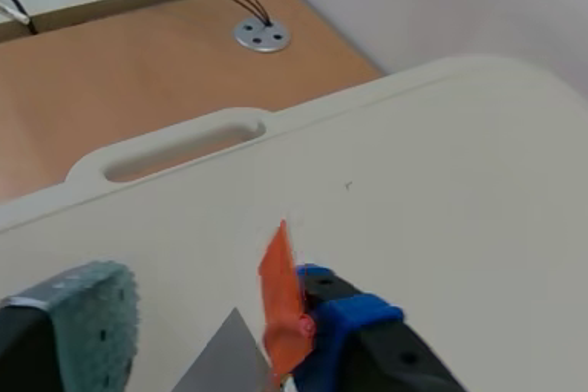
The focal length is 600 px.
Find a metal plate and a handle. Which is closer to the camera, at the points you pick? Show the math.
Metal plate: pixel (261, 37), depth ≈ 79.5 cm
Handle: pixel (124, 161), depth ≈ 34.9 cm
Depths: 34.9 < 79.5
Answer: handle
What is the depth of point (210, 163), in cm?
34.3
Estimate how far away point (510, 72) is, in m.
0.425
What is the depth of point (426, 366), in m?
0.076
